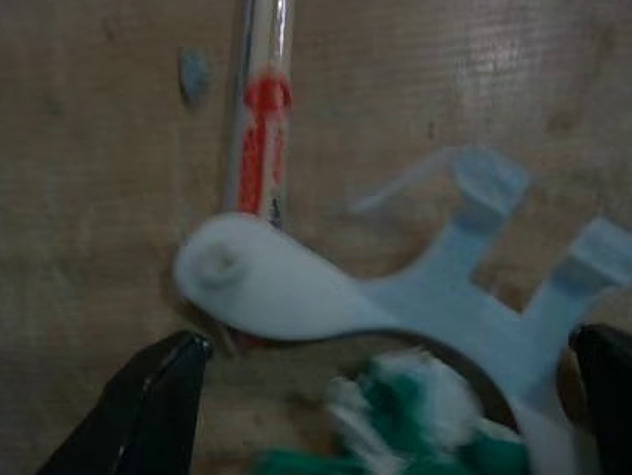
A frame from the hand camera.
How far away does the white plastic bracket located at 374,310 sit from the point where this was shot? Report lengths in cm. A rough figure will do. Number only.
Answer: 11
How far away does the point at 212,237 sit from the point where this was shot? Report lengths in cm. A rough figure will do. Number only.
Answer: 11
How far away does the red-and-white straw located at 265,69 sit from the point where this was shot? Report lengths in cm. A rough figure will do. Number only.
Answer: 13
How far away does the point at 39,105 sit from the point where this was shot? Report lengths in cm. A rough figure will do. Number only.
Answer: 14
